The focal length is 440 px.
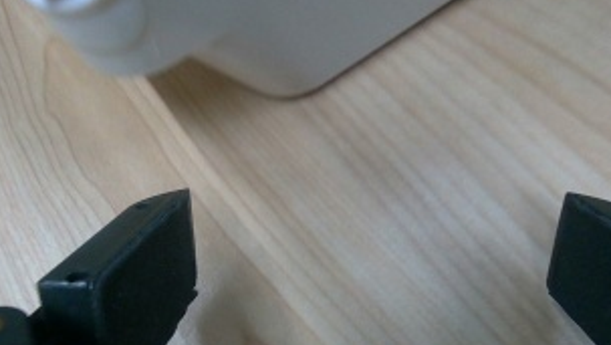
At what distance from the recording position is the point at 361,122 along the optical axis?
13.2 cm

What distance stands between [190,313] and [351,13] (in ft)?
0.30

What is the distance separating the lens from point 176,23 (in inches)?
3.54

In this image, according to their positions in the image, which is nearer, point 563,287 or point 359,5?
point 563,287

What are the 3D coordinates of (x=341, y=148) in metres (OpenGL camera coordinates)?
(0.011, 0.007, -0.127)

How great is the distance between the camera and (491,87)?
135 mm

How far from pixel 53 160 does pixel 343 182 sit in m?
0.09

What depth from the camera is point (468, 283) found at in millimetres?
103

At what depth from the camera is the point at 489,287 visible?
10.2cm

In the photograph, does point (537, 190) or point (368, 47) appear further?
point (368, 47)

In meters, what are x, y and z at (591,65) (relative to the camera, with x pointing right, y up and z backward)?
(0.092, 0.034, -0.137)

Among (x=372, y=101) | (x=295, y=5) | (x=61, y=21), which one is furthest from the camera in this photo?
(x=372, y=101)

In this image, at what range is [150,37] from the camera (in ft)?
0.29

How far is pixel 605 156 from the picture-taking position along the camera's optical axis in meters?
0.12

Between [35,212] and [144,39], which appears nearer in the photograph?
[144,39]

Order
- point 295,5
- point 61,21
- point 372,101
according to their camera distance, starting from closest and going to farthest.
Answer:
1. point 61,21
2. point 295,5
3. point 372,101

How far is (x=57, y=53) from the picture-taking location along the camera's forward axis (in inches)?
6.21

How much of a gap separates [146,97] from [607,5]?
0.16 metres

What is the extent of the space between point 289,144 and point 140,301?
0.227 ft

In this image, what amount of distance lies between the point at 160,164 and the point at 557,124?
4.60 inches

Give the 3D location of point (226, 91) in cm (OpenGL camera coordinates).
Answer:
(-2.5, 2.5, -14.2)

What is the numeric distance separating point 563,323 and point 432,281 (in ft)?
0.10

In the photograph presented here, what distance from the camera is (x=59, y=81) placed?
150mm
